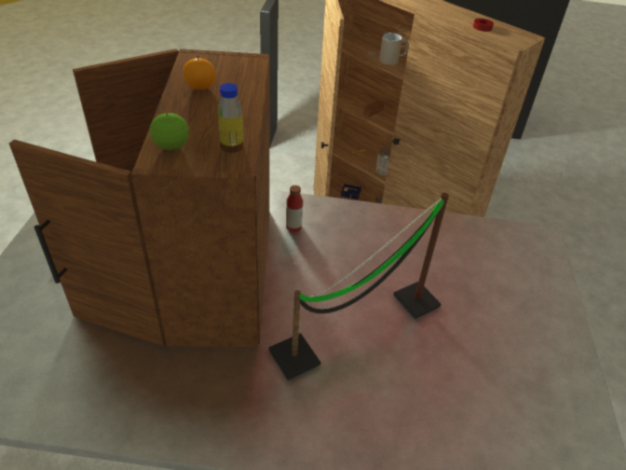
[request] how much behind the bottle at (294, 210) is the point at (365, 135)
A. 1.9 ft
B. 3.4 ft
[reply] B
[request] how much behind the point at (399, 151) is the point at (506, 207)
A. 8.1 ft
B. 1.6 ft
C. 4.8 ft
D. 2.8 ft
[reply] B
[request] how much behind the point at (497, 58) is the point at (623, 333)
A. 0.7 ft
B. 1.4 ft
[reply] B
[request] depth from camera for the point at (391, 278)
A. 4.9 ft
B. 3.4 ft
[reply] A
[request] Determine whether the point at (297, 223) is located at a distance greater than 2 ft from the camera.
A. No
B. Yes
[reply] B
